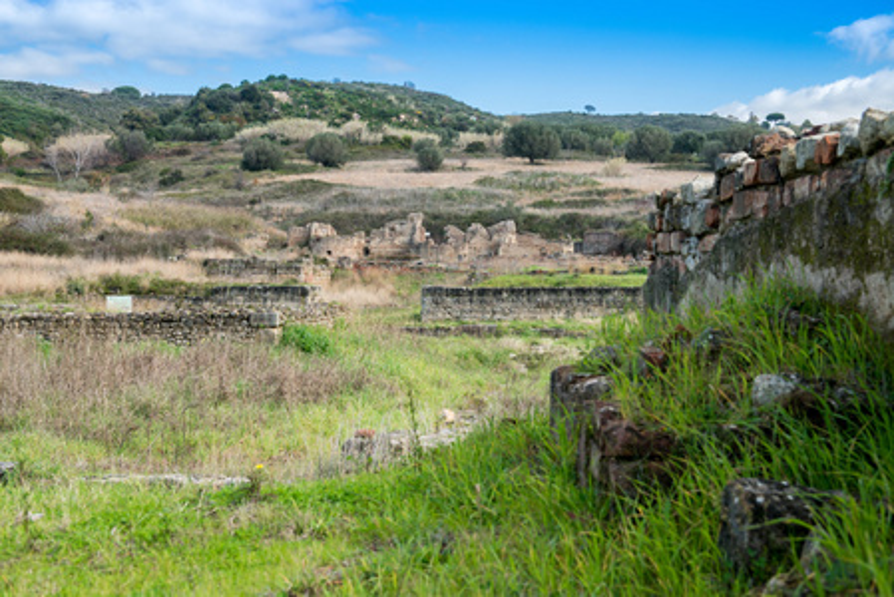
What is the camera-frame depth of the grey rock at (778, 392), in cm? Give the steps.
Edge pixels: (750, 390), (799, 389)
True span across the line of sight ≈ 21.1 cm
Apparent span = √((799 - 750)² + (390 - 389)²) = 49 px
Focal length ≈ 700 px
Depth = focal length · true span / apparent span = 700 · 21.1 / 49 = 301.4 cm
